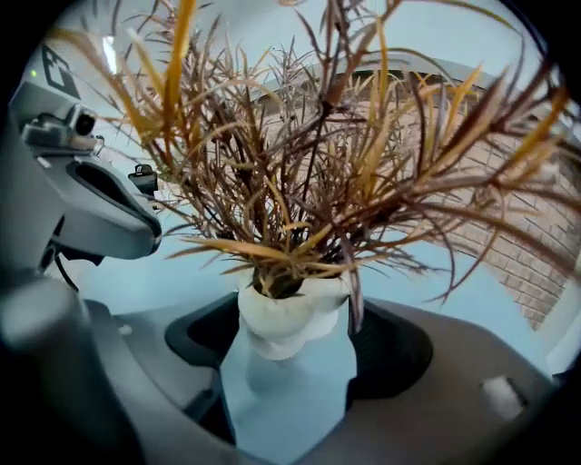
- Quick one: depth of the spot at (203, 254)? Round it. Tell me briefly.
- About 9in.
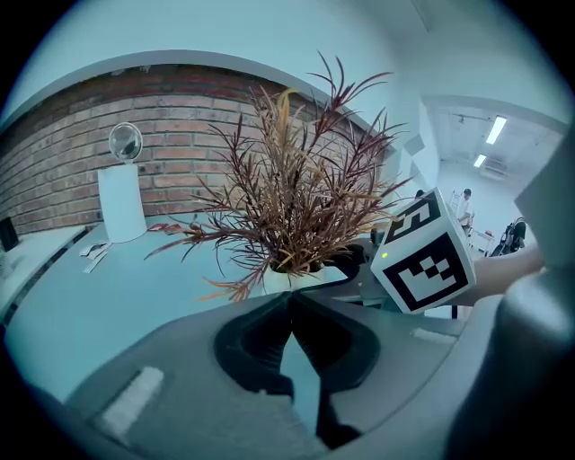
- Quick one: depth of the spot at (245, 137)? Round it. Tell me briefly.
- About 21in.
